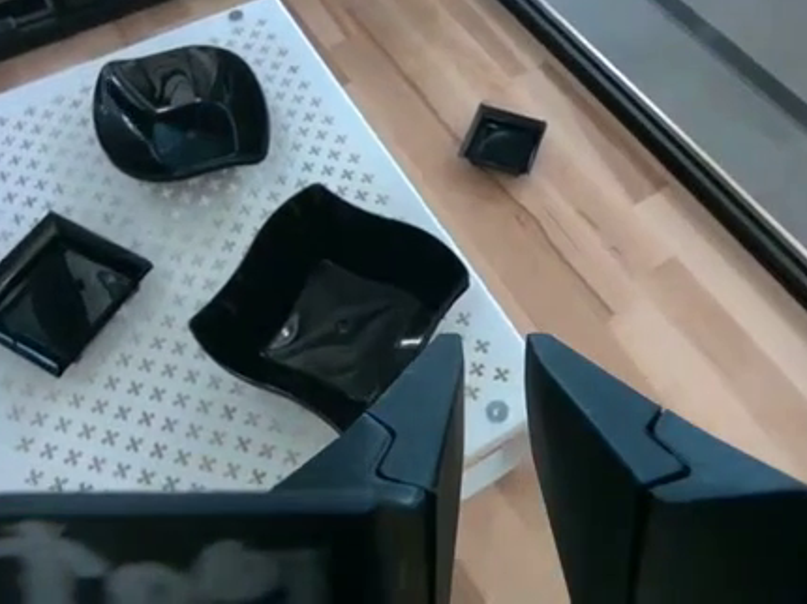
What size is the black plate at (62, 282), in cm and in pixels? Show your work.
Physical span: about 6.0 cm
Edges: (5, 344), (98, 236)
Apparent span = sqrt((98 - 5)^2 + (344 - 236)^2) = 143 px
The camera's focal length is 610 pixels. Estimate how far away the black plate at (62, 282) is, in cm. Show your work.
Distance from the camera = focal length * physical span / apparent span = 610 * 6.0 / 143 = 25.6 cm
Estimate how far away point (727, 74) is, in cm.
175.7
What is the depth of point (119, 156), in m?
0.300
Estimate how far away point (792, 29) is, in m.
1.864
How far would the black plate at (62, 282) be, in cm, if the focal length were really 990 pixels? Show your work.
Distance from the camera = focal length * physical span / apparent span = 990 * 6.0 / 143 = 41.5 cm
